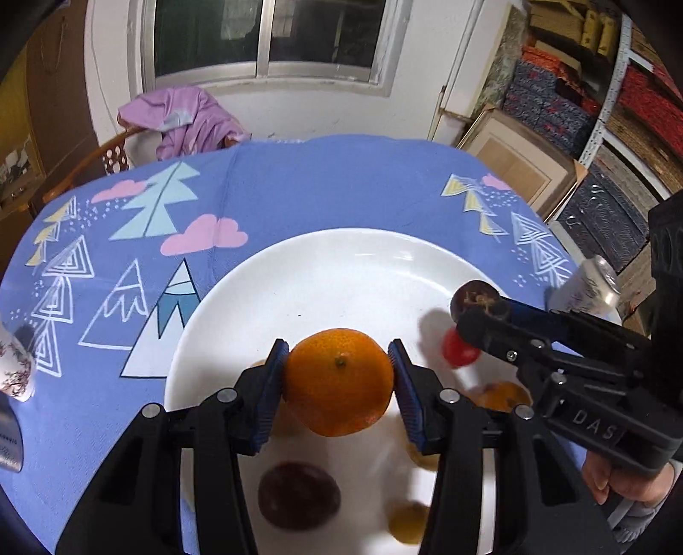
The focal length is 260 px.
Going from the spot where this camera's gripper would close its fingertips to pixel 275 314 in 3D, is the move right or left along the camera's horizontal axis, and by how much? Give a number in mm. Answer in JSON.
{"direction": "left", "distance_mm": 42}

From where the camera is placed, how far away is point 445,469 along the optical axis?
1.89 inches

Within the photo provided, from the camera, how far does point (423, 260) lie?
0.688 feet

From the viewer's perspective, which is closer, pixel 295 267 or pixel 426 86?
pixel 295 267

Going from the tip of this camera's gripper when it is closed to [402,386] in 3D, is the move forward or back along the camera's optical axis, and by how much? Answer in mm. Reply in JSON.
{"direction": "back", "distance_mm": 36}

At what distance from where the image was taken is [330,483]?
0.096 meters

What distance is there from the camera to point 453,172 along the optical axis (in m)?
0.378

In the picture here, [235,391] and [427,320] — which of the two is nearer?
[235,391]

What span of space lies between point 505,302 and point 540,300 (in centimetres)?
17.6

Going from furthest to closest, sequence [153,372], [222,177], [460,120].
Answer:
[460,120] → [222,177] → [153,372]

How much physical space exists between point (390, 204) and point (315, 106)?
0.982 m

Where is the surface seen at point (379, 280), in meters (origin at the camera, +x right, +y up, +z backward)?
(0.033, 0.001, -0.206)

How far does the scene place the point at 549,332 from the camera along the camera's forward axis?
0.121 meters

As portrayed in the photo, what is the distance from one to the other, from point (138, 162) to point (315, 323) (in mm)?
1228

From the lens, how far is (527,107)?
2.815 ft

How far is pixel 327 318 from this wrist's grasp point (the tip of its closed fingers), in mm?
56

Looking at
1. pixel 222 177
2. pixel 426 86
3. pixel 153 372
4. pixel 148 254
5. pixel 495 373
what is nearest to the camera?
pixel 153 372

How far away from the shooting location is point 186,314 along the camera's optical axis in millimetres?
175

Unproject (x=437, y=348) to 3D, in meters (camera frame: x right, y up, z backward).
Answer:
(0.075, -0.051, -0.184)

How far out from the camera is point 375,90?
0.983m

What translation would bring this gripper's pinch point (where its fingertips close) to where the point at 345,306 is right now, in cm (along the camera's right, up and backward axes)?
(0.7, 1.6, -6.2)

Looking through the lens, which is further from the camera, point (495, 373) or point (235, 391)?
point (495, 373)

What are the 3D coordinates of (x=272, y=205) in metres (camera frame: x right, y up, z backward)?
(-0.067, 0.079, -0.259)

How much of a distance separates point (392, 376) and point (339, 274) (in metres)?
0.108

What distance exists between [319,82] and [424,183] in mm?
956

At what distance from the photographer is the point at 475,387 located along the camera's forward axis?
0.543 feet

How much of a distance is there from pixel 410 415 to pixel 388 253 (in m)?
0.148
